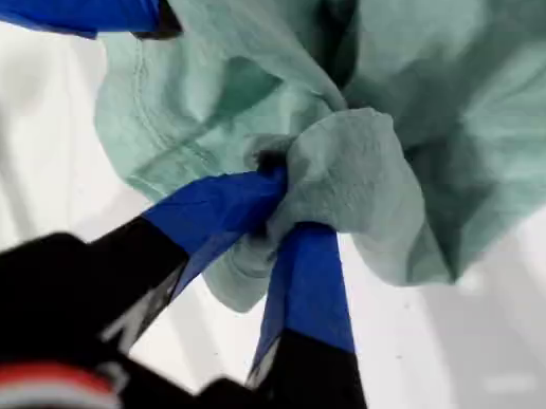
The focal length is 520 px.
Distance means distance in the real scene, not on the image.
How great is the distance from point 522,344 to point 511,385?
23 millimetres

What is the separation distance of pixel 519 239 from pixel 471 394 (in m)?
0.086

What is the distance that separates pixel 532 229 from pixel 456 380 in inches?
3.49

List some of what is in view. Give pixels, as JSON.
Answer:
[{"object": "tshirt", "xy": [453, 103]}]

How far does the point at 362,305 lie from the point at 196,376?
0.499ft

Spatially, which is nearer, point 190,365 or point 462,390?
point 462,390

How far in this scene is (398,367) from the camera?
27.8 centimetres

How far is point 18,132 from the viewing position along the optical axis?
44.1 cm

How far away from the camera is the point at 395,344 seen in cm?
27.7

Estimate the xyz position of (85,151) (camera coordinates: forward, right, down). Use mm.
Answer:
(396, -140, -39)

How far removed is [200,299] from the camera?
0.354 meters

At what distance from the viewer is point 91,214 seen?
405 mm

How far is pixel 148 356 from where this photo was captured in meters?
0.396

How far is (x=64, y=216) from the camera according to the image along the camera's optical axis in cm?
42.9

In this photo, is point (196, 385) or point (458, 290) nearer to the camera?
point (458, 290)

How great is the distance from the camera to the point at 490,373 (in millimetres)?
250

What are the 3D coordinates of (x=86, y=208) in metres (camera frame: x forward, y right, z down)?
(0.408, -0.144, 0.003)
